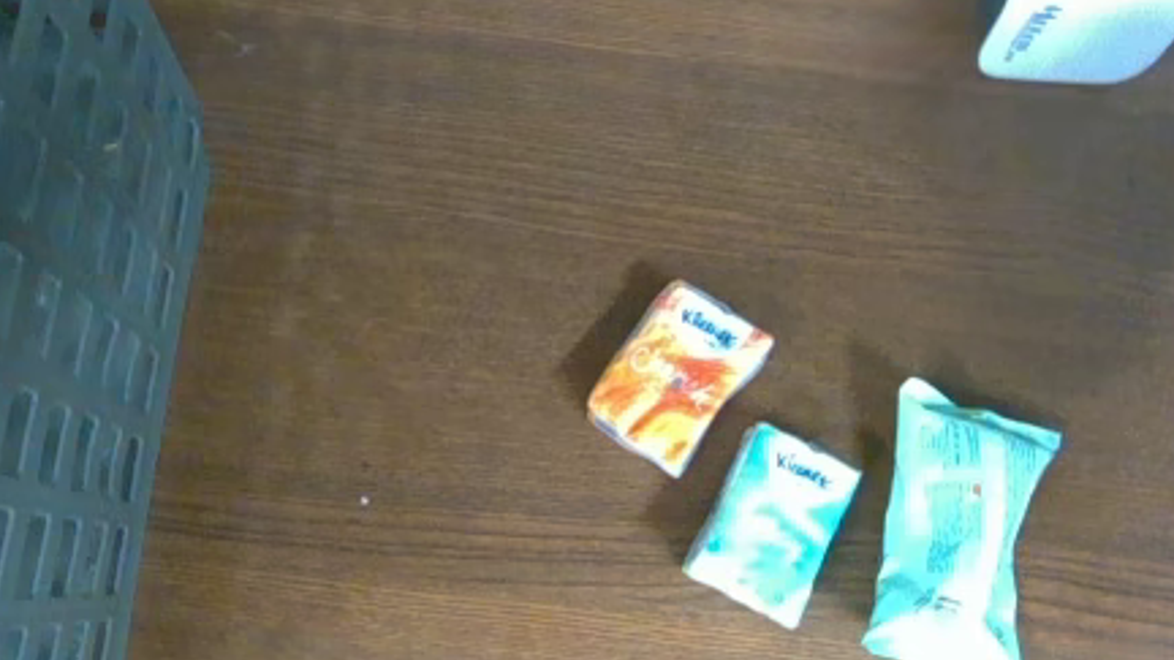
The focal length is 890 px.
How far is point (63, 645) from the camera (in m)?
0.325
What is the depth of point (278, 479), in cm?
40.5
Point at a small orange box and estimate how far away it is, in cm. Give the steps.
Pixel: (688, 359)
Edge pixels: (628, 446), (725, 308)
Size in the image = √((725 − 628)² + (446 − 308)²) = 169 px
Physical size ≈ 7.7 cm
Depth = focal length × physical size ÷ size in the image = 890 × 7.7 ÷ 169 = 40.6 cm
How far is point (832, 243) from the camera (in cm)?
43.7
